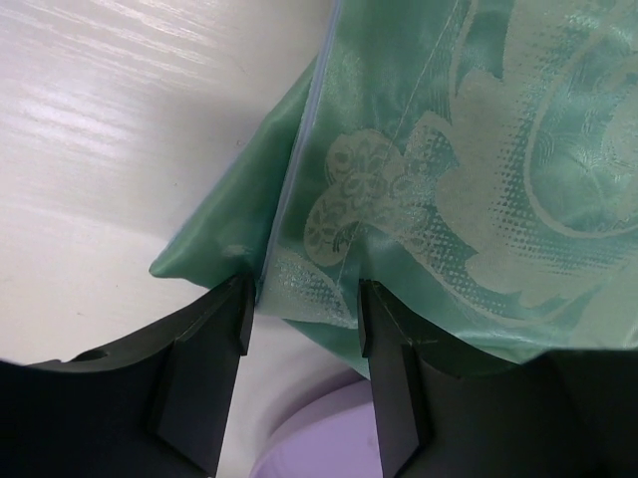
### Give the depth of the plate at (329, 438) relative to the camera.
23.1 centimeters.

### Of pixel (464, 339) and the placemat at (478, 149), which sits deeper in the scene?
Pixel (464, 339).

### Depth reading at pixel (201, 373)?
9.5 centimeters.

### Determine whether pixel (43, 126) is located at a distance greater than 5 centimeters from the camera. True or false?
True.

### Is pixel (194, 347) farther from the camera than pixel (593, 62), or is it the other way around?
Pixel (593, 62).

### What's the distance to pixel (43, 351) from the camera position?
17.7 centimeters.

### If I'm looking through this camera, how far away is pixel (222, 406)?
11.4 centimeters.

